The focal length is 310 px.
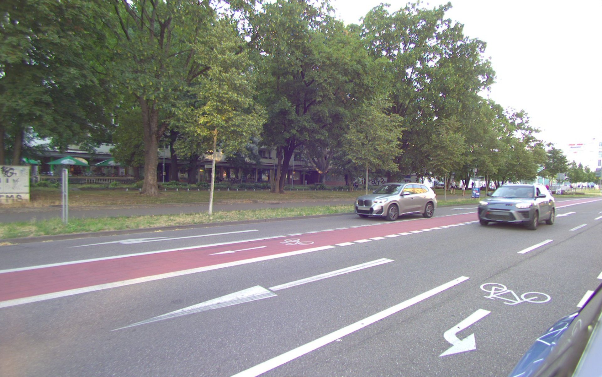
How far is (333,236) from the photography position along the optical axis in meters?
8.80

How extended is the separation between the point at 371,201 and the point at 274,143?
883cm

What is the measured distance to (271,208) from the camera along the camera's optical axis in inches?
625

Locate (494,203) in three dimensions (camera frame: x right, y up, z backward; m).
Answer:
(7.29, -0.64, -11.49)

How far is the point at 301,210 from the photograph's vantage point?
15.3 metres

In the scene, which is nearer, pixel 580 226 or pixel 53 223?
pixel 53 223

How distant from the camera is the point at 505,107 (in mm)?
52723

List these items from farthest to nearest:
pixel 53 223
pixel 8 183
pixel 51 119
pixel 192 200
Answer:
pixel 192 200
pixel 8 183
pixel 51 119
pixel 53 223

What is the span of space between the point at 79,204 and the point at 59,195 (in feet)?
7.66

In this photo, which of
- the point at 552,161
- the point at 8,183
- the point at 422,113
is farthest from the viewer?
the point at 552,161

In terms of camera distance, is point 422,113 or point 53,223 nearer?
point 53,223

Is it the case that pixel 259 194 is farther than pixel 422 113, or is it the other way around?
pixel 422 113

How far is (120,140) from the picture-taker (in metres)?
19.4

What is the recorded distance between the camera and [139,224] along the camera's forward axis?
9849 millimetres

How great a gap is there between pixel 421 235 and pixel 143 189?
1523 cm

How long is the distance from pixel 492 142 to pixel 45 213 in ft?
116

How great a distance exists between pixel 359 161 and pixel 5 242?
1552cm

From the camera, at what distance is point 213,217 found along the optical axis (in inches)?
466

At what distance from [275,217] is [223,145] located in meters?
3.44

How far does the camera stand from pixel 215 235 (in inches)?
348

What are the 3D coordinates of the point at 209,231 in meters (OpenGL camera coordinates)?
(-2.69, -1.38, -9.56)

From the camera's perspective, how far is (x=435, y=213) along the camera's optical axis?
16332mm

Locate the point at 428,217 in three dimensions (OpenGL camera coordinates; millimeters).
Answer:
(6014, -1426, -14231)
